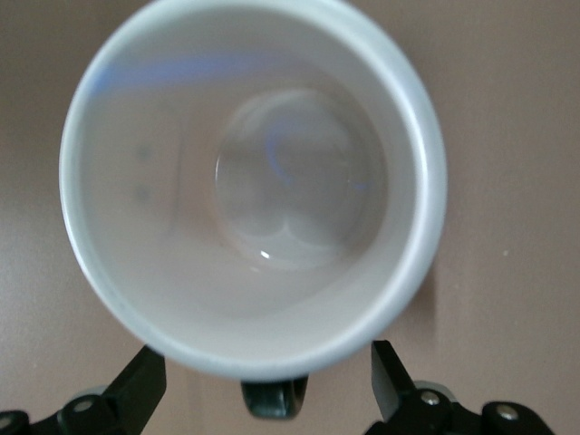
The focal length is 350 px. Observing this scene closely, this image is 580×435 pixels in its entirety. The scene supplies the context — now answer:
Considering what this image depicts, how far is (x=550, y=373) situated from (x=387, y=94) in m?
0.154

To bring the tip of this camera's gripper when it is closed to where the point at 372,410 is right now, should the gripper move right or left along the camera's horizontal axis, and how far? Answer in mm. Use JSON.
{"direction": "right", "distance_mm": 51}

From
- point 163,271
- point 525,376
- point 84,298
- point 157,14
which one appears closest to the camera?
point 157,14

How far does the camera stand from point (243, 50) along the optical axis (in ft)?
0.367

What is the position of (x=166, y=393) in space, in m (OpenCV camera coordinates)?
(-0.069, 0.096, 0.191)

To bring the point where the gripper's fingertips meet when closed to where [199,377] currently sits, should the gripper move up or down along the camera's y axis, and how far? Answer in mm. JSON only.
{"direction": "down", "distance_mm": 25}

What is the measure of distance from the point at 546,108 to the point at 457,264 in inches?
2.96

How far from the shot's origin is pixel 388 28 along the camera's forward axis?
5.95 inches

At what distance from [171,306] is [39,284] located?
144mm

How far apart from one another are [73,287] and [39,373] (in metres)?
0.060

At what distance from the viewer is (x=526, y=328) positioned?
158 mm

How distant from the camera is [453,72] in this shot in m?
0.149

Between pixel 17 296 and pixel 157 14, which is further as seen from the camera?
pixel 17 296

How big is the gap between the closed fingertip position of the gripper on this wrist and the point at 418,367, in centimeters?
7.3

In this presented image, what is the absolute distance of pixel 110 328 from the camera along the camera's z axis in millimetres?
192

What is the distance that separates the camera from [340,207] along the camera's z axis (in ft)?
0.537

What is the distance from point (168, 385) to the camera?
190 millimetres

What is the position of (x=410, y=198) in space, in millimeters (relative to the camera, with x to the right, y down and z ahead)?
(33, -6, 98)

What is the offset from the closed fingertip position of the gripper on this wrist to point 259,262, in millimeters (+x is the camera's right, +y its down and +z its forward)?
(-4, -39, 1)

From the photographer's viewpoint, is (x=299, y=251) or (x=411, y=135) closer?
(x=411, y=135)

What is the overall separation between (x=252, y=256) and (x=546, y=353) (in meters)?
0.141

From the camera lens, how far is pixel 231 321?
106 mm

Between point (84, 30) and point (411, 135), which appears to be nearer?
point (411, 135)

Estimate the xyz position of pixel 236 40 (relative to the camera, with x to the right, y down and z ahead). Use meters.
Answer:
(-0.017, -0.053, 0.104)

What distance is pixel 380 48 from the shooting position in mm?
151

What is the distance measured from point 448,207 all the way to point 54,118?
7.89 inches

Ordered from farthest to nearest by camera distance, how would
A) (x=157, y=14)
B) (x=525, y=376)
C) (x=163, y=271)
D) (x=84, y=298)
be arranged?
(x=84, y=298)
(x=525, y=376)
(x=163, y=271)
(x=157, y=14)
